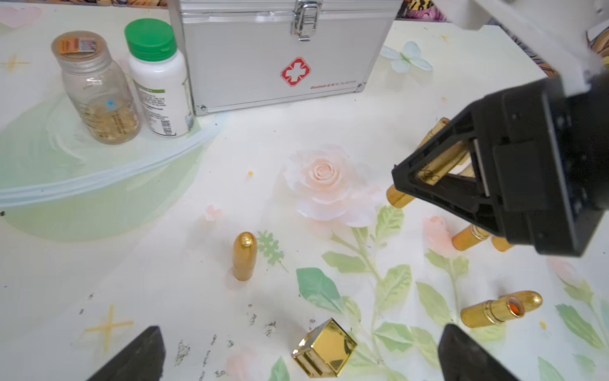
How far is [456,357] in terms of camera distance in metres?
0.090

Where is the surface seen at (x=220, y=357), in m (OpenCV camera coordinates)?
(-0.068, 0.127, 0.232)

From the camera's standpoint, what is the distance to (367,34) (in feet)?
1.152

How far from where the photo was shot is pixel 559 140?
10.8 centimetres

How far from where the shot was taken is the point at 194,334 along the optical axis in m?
0.237

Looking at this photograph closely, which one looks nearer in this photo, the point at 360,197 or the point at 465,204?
the point at 465,204

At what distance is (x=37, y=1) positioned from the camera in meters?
0.428

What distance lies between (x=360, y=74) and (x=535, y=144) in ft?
1.076

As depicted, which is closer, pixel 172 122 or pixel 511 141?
pixel 511 141

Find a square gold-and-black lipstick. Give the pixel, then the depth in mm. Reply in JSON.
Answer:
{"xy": [323, 347], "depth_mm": 181}

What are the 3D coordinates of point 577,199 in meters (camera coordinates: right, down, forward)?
(0.110, 0.003, 0.113)

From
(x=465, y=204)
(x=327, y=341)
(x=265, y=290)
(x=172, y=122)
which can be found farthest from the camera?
(x=172, y=122)

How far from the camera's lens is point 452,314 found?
289 millimetres

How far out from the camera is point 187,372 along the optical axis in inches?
8.81

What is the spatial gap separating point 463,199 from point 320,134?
0.241 metres

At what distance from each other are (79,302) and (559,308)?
47.8cm

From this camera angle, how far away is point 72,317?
0.743 feet

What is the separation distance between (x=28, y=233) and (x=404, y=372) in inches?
13.89
